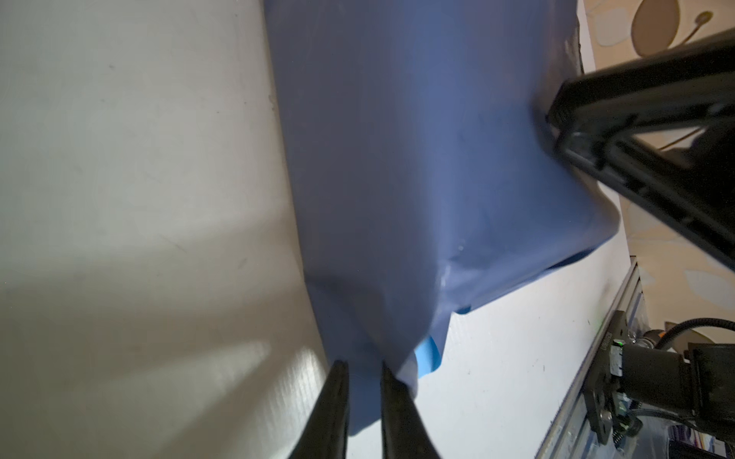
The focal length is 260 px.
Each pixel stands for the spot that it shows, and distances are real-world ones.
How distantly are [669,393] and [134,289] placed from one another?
49.9cm

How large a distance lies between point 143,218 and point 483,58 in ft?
0.373

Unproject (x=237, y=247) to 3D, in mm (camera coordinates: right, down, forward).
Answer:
(-51, 7, 101)

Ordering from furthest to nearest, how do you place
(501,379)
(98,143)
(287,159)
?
(501,379)
(287,159)
(98,143)

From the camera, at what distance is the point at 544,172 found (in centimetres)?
8.6

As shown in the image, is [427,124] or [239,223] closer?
[427,124]

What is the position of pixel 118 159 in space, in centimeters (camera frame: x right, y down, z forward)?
(-7.9, -2.1, 8.2)

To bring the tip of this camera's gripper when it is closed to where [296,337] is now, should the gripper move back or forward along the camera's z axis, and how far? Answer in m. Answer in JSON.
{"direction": "forward", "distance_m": 0.020}

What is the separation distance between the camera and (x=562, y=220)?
0.282 ft

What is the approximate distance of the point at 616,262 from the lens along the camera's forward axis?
45.5cm

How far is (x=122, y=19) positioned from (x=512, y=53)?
5.05 inches

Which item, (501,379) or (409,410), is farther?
(501,379)

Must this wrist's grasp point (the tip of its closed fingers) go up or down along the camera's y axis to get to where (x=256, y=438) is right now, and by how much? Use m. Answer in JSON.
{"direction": "down", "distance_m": 0.027}

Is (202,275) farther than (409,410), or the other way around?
(202,275)

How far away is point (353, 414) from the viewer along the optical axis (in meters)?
0.105

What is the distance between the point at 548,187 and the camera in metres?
0.086

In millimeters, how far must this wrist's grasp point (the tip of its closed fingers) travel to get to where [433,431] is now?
102

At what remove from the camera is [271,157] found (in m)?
0.110

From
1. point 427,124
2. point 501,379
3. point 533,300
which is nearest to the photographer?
point 427,124

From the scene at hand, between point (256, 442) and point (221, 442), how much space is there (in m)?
0.013

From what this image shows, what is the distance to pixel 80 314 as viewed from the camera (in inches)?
2.97

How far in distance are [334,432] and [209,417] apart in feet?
0.203

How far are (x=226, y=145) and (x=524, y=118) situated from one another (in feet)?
0.353

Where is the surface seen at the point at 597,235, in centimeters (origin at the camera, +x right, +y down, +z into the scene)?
(9.5, 0.2, 10.5)

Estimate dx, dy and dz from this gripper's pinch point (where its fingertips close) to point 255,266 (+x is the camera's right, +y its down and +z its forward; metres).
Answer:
(-0.044, -0.037, 0.011)

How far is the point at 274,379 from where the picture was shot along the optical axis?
10.7cm

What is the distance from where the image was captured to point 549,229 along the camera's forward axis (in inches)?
3.15
